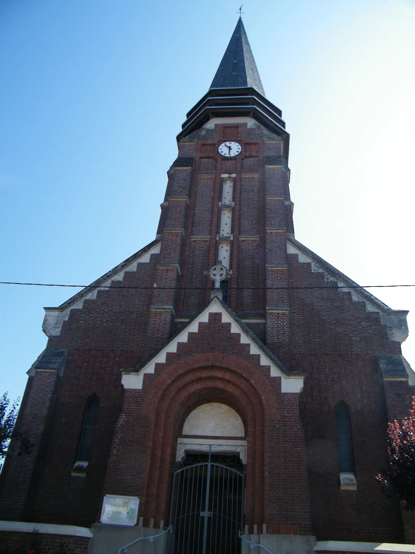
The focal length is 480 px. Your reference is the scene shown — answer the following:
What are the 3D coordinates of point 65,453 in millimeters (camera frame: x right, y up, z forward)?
(-4329, -5380, 14555)

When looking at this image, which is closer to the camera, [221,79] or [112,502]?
[112,502]

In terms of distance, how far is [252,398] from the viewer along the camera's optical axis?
13555mm

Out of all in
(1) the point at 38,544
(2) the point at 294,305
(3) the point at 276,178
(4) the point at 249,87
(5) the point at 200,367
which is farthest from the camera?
(4) the point at 249,87

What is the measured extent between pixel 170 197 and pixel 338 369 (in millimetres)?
9621

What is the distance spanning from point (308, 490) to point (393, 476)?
2.23m

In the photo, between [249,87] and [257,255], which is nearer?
[257,255]

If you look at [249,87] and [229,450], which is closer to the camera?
[229,450]

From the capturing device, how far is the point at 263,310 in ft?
53.9

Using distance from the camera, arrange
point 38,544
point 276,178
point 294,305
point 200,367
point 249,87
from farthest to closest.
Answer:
point 249,87 → point 276,178 → point 294,305 → point 200,367 → point 38,544

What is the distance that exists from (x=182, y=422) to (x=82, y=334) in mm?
4804

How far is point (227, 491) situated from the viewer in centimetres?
1318

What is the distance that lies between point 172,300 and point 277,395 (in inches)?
203

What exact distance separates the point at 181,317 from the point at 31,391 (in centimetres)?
538

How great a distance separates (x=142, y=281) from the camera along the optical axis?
1772 centimetres

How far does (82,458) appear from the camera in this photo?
14.7m

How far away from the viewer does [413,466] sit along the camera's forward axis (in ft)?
36.5

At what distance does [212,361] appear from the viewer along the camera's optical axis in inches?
548

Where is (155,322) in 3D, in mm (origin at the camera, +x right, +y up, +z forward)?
(-1756, -1534, 16016)

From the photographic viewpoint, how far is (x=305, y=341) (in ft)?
51.6

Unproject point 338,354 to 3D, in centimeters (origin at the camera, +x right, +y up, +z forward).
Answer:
(425, -252, 1542)

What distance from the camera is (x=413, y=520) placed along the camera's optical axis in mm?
12516

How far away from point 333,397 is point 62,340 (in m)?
9.26
